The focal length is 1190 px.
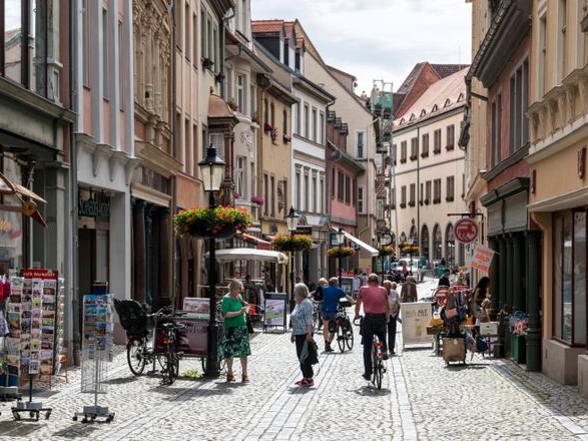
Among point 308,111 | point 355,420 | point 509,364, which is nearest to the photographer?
point 355,420

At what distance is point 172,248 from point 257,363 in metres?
9.73

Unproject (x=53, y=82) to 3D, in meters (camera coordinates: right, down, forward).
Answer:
(-3.89, -2.23, 19.31)

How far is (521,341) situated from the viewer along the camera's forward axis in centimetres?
2055

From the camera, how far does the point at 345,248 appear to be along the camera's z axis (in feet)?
179

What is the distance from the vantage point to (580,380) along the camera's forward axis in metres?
15.6

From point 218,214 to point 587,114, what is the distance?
24.8ft

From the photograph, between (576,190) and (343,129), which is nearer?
(576,190)

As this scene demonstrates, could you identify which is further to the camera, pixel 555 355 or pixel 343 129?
pixel 343 129

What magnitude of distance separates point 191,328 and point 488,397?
17.0ft

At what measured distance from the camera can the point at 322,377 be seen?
63.7 ft

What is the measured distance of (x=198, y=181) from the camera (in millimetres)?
36343

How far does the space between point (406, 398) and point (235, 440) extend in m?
4.70

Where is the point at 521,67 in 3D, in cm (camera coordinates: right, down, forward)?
(442, -297, 2300)

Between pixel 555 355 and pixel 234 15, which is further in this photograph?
pixel 234 15

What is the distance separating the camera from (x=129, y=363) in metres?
18.4

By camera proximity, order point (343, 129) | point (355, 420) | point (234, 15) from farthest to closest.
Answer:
point (343, 129) > point (234, 15) > point (355, 420)

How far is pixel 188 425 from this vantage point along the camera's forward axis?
13001mm

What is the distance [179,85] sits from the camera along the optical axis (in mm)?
32409

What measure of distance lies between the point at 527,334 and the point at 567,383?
2.65m

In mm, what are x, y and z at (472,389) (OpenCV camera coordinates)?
(2577, 2440, 17110)

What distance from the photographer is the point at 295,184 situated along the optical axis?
57.1 metres

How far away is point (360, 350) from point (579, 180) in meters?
11.5
